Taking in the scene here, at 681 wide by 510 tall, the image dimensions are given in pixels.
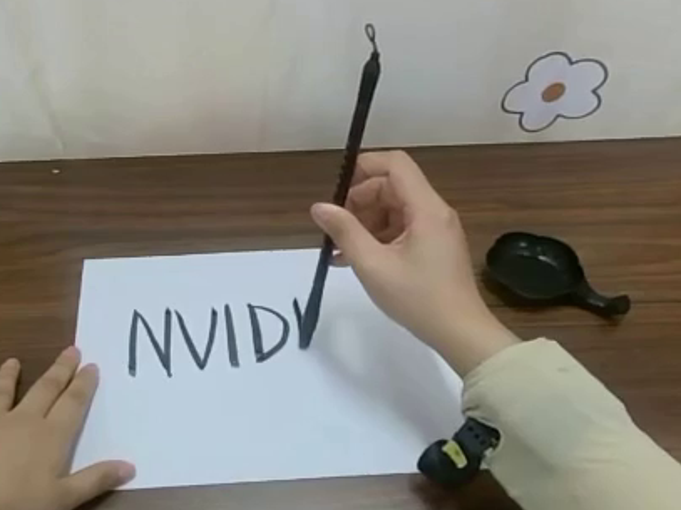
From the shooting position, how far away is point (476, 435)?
0.429 meters

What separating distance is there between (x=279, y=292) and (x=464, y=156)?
0.303 m

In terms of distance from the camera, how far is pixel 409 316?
44.5 centimetres

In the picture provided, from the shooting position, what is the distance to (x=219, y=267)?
1.989 feet

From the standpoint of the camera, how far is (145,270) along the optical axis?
59.7 centimetres

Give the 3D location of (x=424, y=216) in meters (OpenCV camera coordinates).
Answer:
(0.046, -0.024, 0.443)

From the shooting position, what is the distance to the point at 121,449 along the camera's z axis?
486 millimetres

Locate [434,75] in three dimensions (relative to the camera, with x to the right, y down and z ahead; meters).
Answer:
(0.078, -0.167, 0.665)

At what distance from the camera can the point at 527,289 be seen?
0.593 m

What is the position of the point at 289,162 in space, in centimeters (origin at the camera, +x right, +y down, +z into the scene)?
(-4.6, -9.2, 68.9)

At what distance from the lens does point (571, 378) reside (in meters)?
0.419

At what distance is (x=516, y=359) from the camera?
42.1 cm

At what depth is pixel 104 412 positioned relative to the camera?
506 mm
